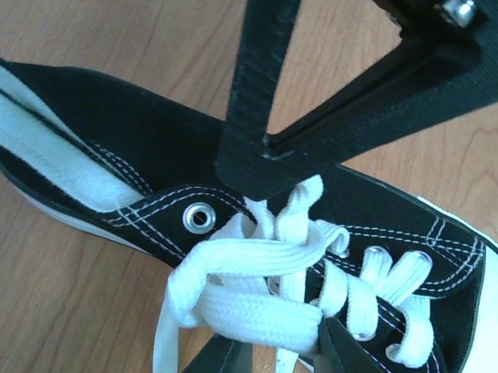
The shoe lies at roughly 13.3 centimeters from the camera.
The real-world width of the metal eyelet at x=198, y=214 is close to 1.0 centimeters.
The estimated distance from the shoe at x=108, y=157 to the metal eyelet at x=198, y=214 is 4.7 centimeters.
